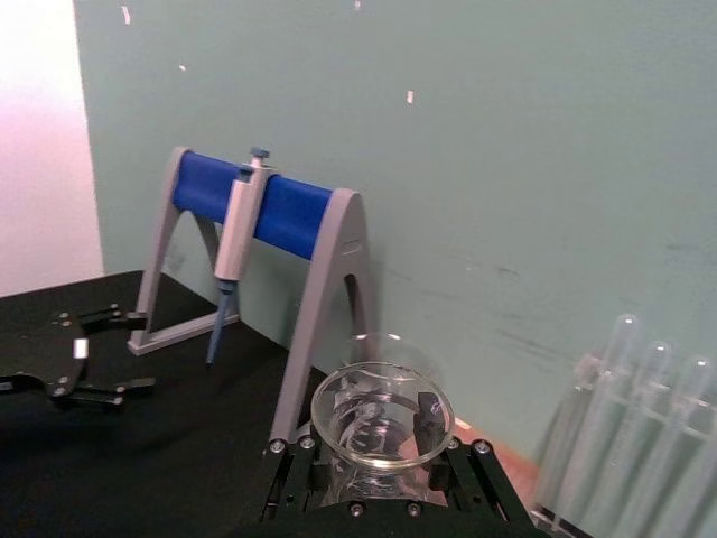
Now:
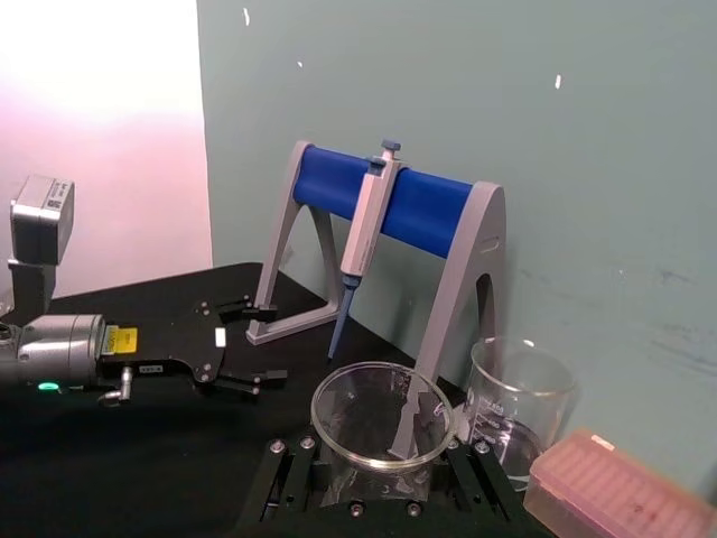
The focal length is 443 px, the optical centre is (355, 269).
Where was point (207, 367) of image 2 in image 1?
[63, 380]
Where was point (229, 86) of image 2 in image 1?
[112, 86]
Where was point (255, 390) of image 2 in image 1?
[118, 400]
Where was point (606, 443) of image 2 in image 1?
[464, 423]
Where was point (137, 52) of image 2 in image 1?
[0, 42]
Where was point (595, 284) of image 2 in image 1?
[449, 280]
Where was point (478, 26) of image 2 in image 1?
[343, 42]
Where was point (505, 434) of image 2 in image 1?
hidden
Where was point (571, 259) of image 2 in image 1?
[429, 259]
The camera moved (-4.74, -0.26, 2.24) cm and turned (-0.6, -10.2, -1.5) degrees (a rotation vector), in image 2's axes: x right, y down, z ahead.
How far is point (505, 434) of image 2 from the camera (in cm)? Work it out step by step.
In image 1: hidden, so can't triangulate
Depth ~ 39.1 cm
